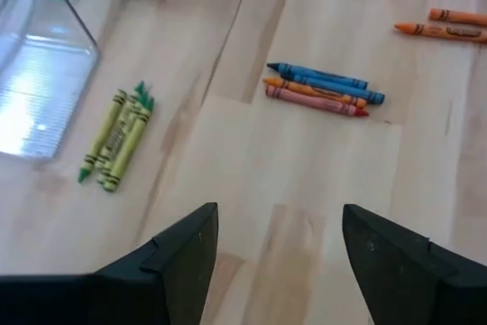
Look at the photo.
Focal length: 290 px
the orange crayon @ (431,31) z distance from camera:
26.5 cm.
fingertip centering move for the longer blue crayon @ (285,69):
Right by 1.7 cm, up by 4.7 cm.
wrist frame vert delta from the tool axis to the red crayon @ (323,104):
Up by 1.9 cm.
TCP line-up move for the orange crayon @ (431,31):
Right by 15.1 cm, up by 8.0 cm.
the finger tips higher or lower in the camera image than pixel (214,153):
Lower.
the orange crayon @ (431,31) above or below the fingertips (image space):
Above.
